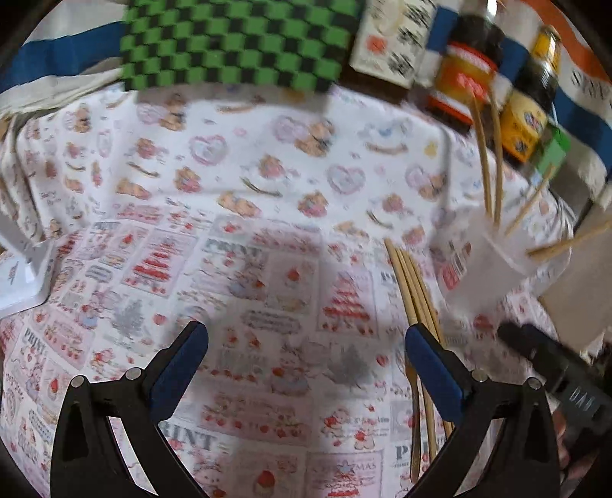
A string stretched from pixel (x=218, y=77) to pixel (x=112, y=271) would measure 18.9 cm.
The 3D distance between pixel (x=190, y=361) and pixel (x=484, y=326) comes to 29.0 cm.
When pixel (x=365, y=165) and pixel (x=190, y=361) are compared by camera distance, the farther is pixel (x=365, y=165).
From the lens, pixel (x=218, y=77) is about 12.3 cm away.
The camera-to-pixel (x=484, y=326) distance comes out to 20.6 cm.
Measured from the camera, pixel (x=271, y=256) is 21.8 cm away.
